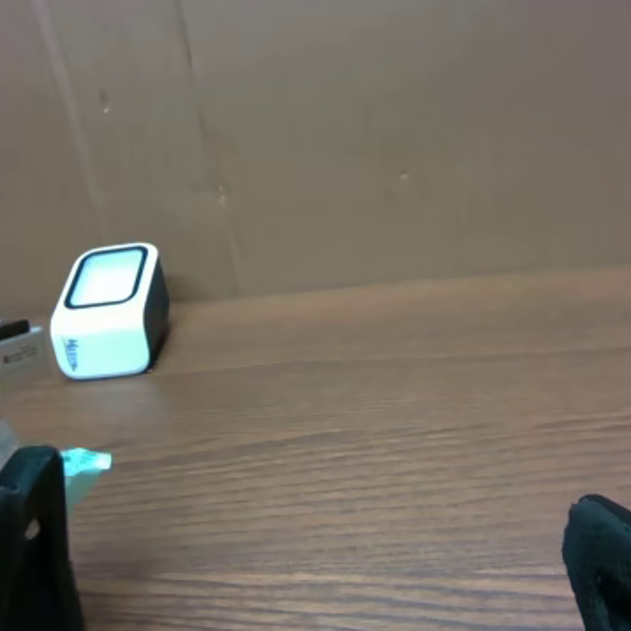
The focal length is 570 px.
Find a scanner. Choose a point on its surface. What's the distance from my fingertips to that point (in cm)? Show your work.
Where the fingertips would meet: at (293, 521), depth ≈ 9.5 cm
Scanner: at (111, 314), depth ≈ 51.0 cm
Ahead = object depth − fingertip depth = 51.0 − 9.5 = 41.5 cm
Right of the fingertips ≈ -16.2 cm
Down from the fingertips ≈ -3.2 cm
Total distance = √(ahead² + right² + down²) = √(41.5² + (-16.2)² + (-3.2)²) = 44.7 cm
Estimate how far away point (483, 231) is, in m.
0.59
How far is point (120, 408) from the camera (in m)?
0.48
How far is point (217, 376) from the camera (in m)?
0.51
